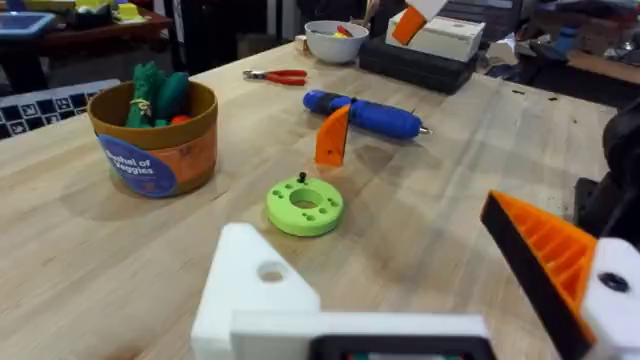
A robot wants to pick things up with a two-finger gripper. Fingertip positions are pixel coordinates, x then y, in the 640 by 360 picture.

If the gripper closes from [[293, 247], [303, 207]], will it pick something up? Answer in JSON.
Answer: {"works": true}

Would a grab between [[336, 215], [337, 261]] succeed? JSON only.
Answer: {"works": false, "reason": "finger_hits_object"}

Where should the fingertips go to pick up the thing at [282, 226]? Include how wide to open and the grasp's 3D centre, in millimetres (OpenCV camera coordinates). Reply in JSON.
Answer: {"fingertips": [[298, 249], [304, 206]], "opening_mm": 70, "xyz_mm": [-17, 47, 403]}

